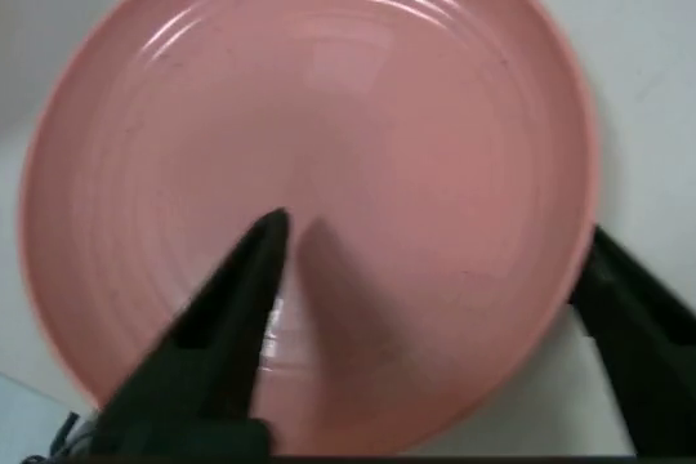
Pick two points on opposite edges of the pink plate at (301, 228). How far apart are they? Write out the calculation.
Actual span ≈ 16.8 cm
Endpoints: (19, 228), (590, 228)
Apparent span = 590 - 19 = 571 px
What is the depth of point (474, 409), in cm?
11.2
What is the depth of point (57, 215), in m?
0.136
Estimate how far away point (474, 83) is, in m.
0.135
